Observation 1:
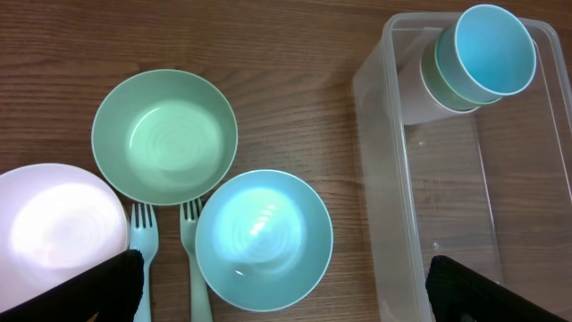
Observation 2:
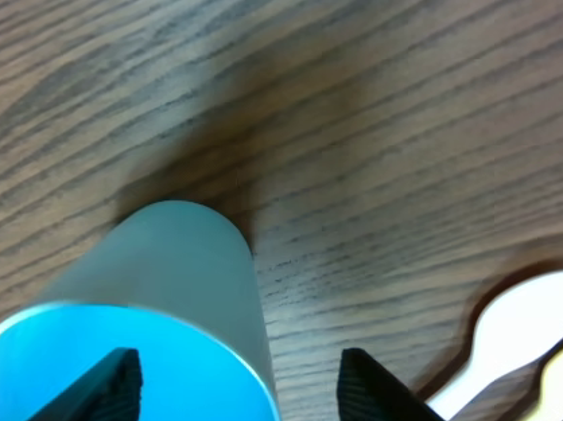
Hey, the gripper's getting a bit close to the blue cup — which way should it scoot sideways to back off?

right

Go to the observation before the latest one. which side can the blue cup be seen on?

right

